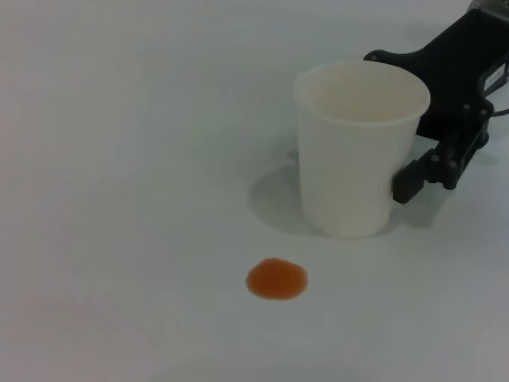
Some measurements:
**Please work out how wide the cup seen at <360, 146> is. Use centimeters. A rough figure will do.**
6

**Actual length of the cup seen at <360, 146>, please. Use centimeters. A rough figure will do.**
10

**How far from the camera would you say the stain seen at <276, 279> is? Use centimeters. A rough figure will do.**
36

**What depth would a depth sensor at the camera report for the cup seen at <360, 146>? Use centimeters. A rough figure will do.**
35

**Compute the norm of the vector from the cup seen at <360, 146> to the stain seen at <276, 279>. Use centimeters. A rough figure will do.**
8

